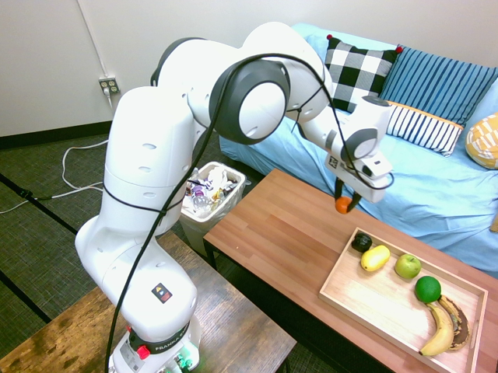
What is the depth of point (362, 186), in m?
0.83
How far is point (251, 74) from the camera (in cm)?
35.7
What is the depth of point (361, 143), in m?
0.68
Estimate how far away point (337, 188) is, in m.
0.94
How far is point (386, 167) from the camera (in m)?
0.78
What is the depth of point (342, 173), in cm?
88.4
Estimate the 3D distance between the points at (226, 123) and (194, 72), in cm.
8.5
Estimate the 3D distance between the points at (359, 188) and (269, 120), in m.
0.54
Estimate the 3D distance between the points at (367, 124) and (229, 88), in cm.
44.9
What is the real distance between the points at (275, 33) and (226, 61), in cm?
10.5
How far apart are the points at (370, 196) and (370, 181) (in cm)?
4.7
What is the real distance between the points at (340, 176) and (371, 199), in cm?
12.1
